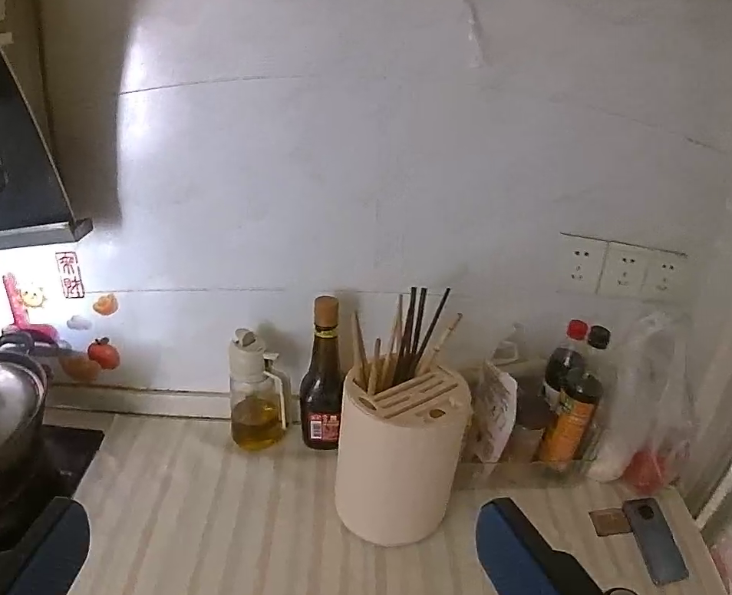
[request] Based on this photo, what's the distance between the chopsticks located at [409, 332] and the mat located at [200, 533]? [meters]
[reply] Best guess: 0.373 meters.
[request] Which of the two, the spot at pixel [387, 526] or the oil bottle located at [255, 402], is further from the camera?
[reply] The oil bottle located at [255, 402] sits farther back.
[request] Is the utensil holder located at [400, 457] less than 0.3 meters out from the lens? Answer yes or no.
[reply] no
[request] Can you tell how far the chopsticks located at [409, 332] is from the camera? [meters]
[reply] It's 0.566 meters away.
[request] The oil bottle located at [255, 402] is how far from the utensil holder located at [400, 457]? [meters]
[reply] Around 0.261 meters.
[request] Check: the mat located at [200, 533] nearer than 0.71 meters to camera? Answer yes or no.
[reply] yes
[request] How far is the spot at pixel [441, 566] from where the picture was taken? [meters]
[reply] I'd say 0.514 meters.
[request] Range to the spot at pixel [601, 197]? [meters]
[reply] Roughly 0.617 meters from the viewpoint.
